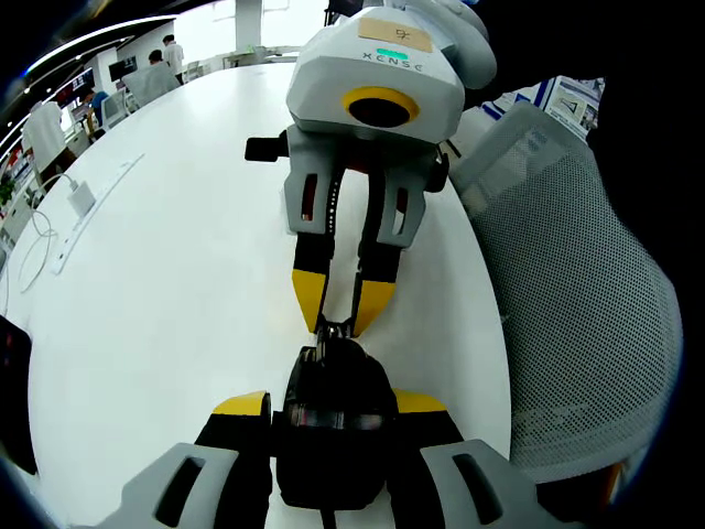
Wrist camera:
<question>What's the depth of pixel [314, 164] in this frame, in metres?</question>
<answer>The depth is 0.120 metres.</answer>
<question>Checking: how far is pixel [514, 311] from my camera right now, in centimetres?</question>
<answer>Estimated at 21.4 centimetres.</answer>
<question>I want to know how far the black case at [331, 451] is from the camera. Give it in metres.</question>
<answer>Looks like 0.065 metres.</answer>
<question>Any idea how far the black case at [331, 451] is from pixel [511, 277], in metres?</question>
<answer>0.276 metres</answer>
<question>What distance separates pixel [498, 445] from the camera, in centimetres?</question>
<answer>Estimated at 13.1 centimetres.</answer>
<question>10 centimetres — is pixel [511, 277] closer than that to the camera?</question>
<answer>Nope</answer>
